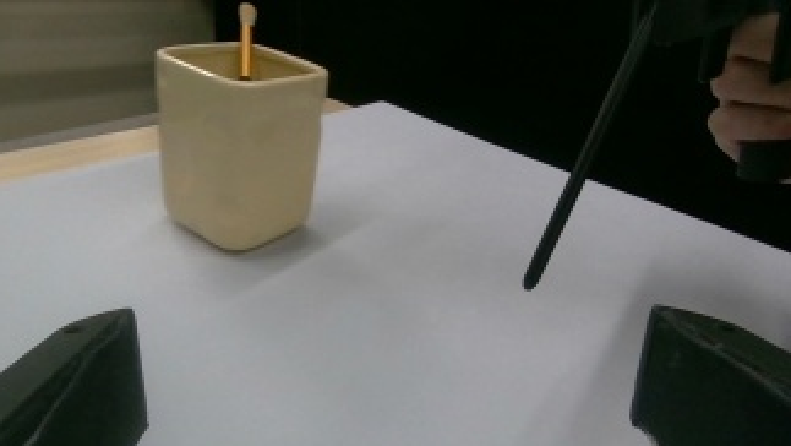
Input: Distance of the makeup brush at 248,42 relative to the cream square cup at 241,126 in meters?
Output: 0.091 m
Input: How wide does the cream square cup measure in meters?
Output: 0.097 m
